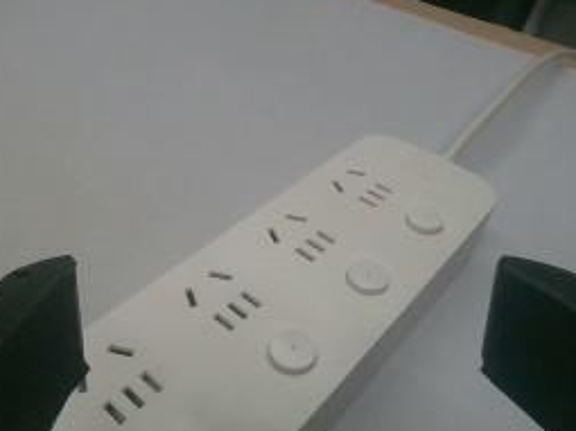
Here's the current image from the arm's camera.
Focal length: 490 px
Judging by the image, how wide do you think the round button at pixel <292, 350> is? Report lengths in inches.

0.6 inches

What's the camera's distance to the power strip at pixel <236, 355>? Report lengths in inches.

5.8 inches

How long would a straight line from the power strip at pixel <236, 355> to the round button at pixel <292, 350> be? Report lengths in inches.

0.7 inches

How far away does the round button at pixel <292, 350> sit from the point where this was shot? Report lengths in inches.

5.7 inches

